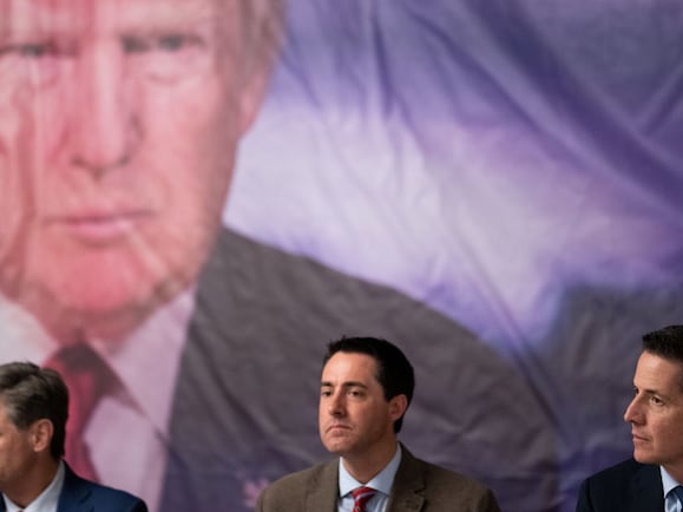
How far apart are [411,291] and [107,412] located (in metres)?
1.09

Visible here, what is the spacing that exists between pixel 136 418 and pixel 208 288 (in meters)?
0.46

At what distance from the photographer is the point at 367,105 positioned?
26.1ft

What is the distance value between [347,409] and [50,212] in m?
2.05

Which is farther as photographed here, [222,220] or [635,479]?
[222,220]

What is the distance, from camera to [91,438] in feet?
27.1

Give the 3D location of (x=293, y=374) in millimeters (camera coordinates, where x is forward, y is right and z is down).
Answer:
(7995, -145, 356)

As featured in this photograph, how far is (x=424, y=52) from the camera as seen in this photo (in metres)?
7.85

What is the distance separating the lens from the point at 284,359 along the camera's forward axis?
8018 millimetres

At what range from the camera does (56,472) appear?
277 inches

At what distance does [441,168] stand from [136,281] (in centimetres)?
109

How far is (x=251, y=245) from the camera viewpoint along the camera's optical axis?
8.09 m

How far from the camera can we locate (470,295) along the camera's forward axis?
7.70 m

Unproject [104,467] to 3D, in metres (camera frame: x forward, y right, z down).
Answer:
(8.24, -0.73, 0.66)

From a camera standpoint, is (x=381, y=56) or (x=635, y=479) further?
(x=381, y=56)

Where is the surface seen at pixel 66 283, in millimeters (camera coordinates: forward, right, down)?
(8344, -862, 87)

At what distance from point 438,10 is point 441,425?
1220 millimetres

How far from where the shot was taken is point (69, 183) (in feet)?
27.4

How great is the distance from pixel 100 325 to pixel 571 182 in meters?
1.63

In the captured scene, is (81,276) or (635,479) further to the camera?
(81,276)

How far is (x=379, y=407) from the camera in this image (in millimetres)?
6671
